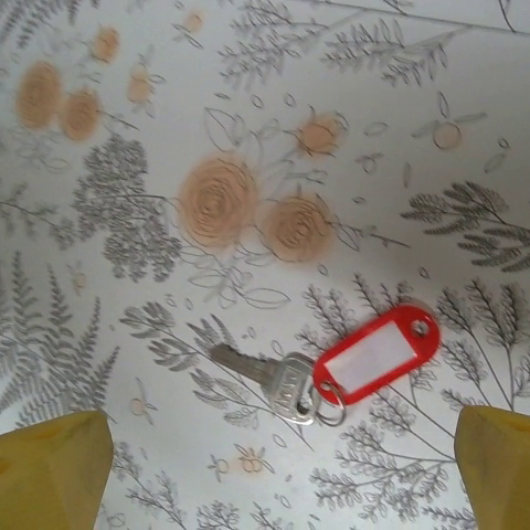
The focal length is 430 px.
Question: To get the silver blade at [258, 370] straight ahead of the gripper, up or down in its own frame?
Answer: down

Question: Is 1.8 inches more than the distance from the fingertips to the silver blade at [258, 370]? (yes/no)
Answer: no

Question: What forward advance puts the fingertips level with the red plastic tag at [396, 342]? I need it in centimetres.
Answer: 5.4 centimetres

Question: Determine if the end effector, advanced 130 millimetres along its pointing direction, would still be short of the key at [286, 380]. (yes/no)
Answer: no

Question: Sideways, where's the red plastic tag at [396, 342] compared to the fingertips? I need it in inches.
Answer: right by 1.6 inches

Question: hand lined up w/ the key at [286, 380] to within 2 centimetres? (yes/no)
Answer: no

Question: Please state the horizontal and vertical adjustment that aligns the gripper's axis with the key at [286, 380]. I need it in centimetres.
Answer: right by 0.3 centimetres, then down by 4.3 centimetres

